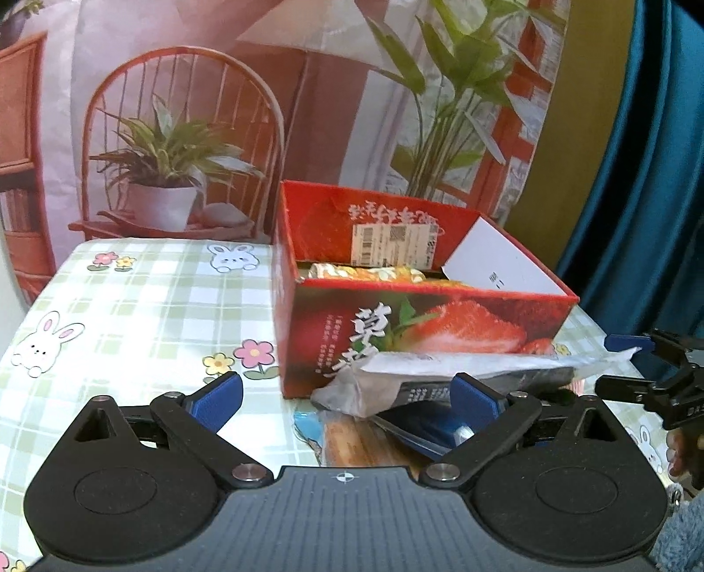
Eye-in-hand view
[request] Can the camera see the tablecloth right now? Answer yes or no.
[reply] yes
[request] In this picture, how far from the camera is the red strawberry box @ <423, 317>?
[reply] Roughly 245 mm from the viewpoint.
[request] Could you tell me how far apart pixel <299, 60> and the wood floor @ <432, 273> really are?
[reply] I can't see the wood floor here.
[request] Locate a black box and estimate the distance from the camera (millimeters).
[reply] There isn't a black box in this view.
